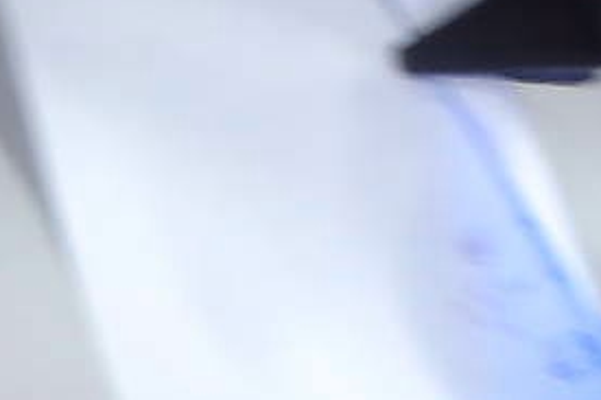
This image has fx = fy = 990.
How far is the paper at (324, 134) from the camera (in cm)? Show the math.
Physical size ≈ 16.6 cm
Opposite edges: (60, 232), (476, 79)
Size in the image = sqrt((476 - 60)^2 + (232 - 79)^2) = 443 px
Depth = focal length * physical size / size in the image = 990 * 16.6 / 443 = 37.1 cm
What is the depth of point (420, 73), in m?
0.380
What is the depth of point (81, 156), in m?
0.375
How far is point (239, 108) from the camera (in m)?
0.380
